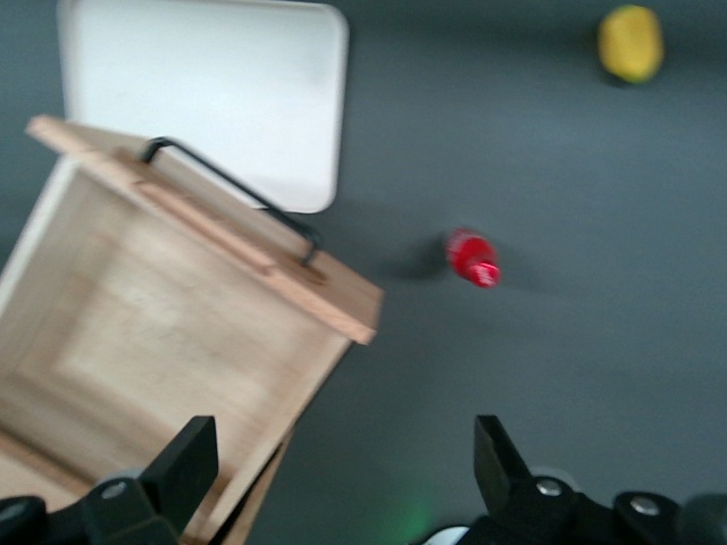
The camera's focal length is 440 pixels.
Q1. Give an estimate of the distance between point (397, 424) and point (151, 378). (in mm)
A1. 402 millimeters

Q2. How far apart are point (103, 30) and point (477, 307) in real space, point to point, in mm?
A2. 643 millimeters

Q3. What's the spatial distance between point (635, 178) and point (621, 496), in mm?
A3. 604 millimeters

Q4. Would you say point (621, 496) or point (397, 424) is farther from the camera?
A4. point (397, 424)

